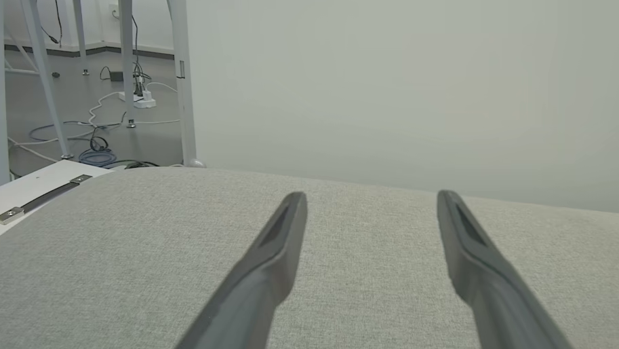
Operator: Verify: the surface at column 519, row 120 has smaller depth from the camera than the surface at column 104, row 178.
Robot: no
Operator: Could you estimate how far the surface at column 583, row 324 is from the camera, in centimetres?
Robot: 25.7 cm
Operator: Now determine: the surface at column 410, row 215 or the surface at column 342, row 264, which is farther from the camera?
Robot: the surface at column 410, row 215
Operator: I need to know: is the surface at column 24, row 148 over 230 cm from the camera?
Robot: no
Operator: What depth does the camera see the surface at column 514, row 235 at, in centimetres?
Robot: 37.6 cm
